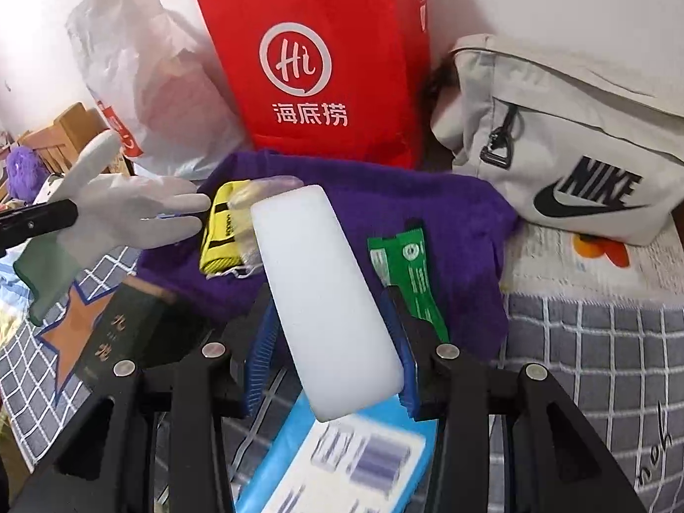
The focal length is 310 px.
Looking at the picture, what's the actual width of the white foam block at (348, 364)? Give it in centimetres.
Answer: 2.8 centimetres
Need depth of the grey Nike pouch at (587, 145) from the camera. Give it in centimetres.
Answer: 19.5 centimetres
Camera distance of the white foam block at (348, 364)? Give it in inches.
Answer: 3.0 inches
